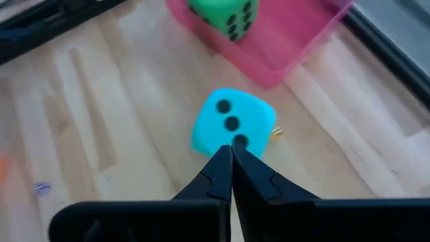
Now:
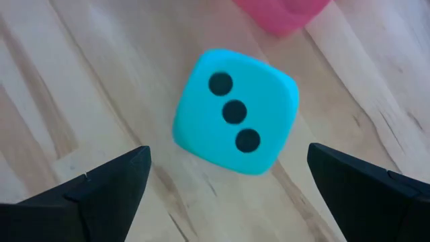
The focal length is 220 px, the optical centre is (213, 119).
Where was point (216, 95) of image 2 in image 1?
[220, 113]
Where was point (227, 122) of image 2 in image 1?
[227, 130]
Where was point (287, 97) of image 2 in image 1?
[266, 115]
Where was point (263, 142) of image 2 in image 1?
[251, 143]
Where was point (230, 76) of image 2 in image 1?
[230, 102]
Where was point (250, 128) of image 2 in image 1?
[242, 134]
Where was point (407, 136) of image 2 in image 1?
[371, 160]
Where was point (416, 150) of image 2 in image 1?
[381, 172]
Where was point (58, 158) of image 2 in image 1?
[99, 172]
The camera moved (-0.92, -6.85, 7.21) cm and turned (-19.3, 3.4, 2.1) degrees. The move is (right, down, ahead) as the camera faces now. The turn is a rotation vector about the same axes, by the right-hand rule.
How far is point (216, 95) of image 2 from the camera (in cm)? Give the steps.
Same point in image 1: (220, 113)
Lens distortion: small
With the camera's turn undone = (220, 113) rotated by (19.3, -3.4, -2.1) degrees = (205, 35)
Parallax in y = 35 - 95 = -60 px
Pixels from centre = 35 - 119 = -84 px
Depth = (focal length * move down - pixels from centre * move ahead) / parallax = (220 * (-6.85) - (-84) * 7.21) / (-60) = (-1507 - (-605.64)) / (-60) = -901.36 / (-60) = 15.0 cm
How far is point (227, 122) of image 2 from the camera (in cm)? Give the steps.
Same point in image 1: (227, 130)
Lens distortion: small
With the camera's turn undone = (227, 130) rotated by (19.3, -3.4, -2.1) degrees = (213, 54)
Parallax in y = 54 - 122 = -68 px
Pixels from centre = 54 - 119 = -65 px
Depth = (focal length * move down - pixels from centre * move ahead) / parallax = (220 * (-6.85) - (-65) * 7.21) / (-68) = (-1507 - (-468.65)) / (-68) = -1038.35 / (-68) = 15.3 cm
